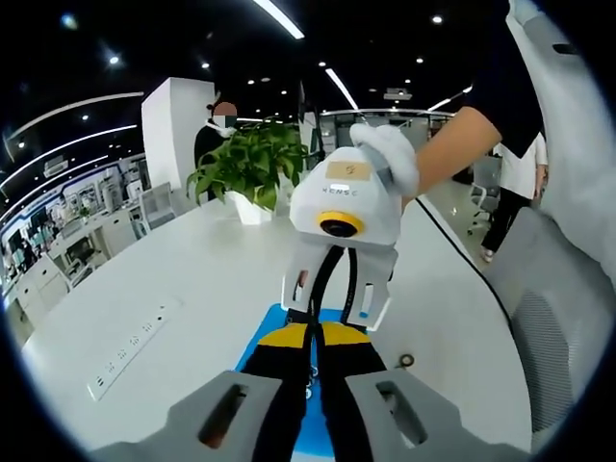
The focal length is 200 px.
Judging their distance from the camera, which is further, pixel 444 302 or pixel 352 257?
pixel 444 302

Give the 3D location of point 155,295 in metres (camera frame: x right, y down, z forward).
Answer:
(-0.351, 0.144, 0.340)

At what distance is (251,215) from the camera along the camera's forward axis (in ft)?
2.149

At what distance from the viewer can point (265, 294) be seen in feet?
1.136

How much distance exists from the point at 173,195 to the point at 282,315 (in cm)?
300.4

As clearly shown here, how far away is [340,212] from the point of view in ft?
0.361

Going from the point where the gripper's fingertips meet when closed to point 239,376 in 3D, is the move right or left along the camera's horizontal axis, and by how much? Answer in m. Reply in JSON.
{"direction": "left", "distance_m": 0.028}

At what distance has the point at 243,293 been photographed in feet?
1.150

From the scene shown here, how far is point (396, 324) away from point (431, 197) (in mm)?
3591

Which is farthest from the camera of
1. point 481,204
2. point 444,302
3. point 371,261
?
point 481,204

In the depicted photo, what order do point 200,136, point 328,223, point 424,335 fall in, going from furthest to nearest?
point 200,136 → point 424,335 → point 328,223

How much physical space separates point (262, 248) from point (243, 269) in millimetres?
94

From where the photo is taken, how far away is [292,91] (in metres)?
4.070

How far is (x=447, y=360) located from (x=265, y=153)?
1.882 ft

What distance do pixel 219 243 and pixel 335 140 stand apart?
17.223 ft

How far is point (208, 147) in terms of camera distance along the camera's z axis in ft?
4.426

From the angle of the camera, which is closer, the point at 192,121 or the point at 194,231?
the point at 194,231

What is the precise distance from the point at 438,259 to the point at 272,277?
348 mm

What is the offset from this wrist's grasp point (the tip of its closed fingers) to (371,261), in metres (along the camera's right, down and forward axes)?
(0.043, -0.036, 0.037)

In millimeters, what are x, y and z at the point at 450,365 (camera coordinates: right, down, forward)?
(172, 165, 165)

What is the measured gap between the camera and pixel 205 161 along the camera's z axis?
59.0cm

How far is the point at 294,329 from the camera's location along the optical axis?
105 mm

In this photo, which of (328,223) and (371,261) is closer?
(328,223)

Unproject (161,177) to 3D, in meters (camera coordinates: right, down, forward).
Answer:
(-2.486, -0.898, 2.598)

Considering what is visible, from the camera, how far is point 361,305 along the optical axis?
0.472 feet

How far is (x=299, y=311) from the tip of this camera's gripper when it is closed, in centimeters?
4.0

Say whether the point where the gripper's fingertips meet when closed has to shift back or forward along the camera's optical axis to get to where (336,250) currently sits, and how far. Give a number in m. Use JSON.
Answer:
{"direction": "forward", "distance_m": 0.052}
